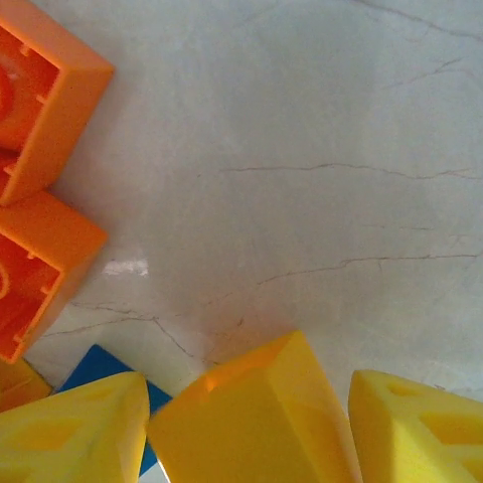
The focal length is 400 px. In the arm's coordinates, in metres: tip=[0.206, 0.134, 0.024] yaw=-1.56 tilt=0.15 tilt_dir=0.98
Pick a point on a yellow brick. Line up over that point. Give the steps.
Yellow brick: at (257, 423)
Going straight down, the gripper lands at: (247, 391)
Error right in the picture ≈ 0.003 m
Error up in the picture ≈ 0.005 m, ignoring height (the point only appears below the landing spot because of the viewpoint)
Picture right, in the arm's axes = (cos(yaw), sin(yaw)) = (cos(-1.56), sin(-1.56)) = (0.011, -1.000)
Picture up, in the arm's axes = (-sin(yaw), cos(yaw)) = (1.000, 0.011)
Move = error right × picture right + error up × picture up = 0.003 × (0.011, -1.000) + 0.005 × (1.000, 0.011) = (0.005, -0.003) m
Target = tip + move = (0.206, 0.134) + (0.005, -0.003) = (0.211, 0.131) m
Distance to move = √(0.005² + (-0.003)²) = 0.006 m
Lined up before moving (within 0.02 m)? 0.006 < 0.02, so yes
